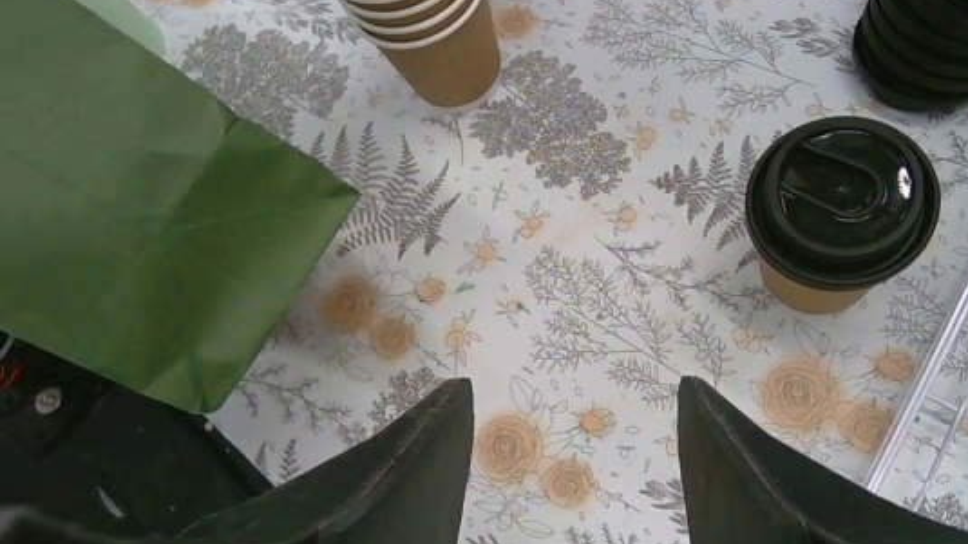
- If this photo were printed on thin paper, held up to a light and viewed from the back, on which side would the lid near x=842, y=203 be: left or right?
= left
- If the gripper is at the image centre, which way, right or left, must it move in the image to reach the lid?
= right
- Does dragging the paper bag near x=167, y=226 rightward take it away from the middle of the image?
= no
